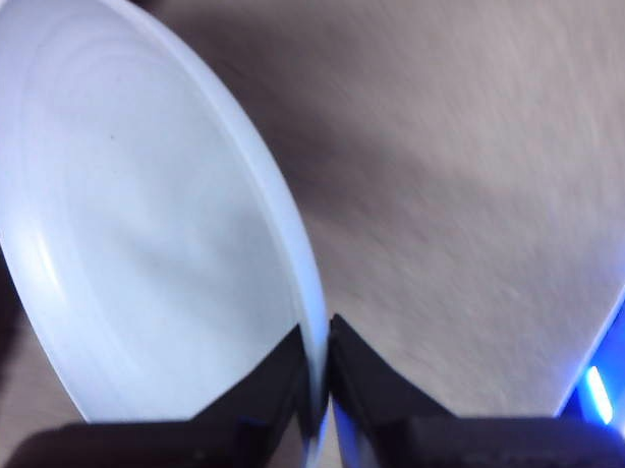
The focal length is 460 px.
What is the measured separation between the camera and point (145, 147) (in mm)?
163

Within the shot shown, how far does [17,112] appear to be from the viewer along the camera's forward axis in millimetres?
180

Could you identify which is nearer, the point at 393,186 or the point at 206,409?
the point at 206,409

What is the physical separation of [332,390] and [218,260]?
0.068 meters

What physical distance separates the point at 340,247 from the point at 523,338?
4.36 inches

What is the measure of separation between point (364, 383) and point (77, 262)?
0.166 meters

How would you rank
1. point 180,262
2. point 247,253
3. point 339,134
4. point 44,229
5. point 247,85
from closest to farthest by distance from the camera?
1. point 247,253
2. point 180,262
3. point 44,229
4. point 339,134
5. point 247,85

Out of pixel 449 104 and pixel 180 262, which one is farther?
pixel 449 104

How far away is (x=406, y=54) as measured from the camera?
0.253m

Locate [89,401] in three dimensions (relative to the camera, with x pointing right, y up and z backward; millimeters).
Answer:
(-98, -74, -206)

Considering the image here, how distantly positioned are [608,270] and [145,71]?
0.731ft

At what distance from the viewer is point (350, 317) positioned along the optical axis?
0.272 m

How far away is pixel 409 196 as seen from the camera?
25.1 centimetres

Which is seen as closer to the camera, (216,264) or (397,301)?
(216,264)

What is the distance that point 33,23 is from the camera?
149 millimetres

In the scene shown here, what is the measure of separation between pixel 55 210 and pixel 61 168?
0.071ft

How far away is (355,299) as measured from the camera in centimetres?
27.5

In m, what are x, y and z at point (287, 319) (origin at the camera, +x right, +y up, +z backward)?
(-0.008, -0.026, -0.142)

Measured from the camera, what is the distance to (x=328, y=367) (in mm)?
116

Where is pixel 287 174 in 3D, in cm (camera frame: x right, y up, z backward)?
(-1.5, 3.6, -28.0)

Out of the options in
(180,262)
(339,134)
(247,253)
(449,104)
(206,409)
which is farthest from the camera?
(339,134)

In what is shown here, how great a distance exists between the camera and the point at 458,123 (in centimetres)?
24.5

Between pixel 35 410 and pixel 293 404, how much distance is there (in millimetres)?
387
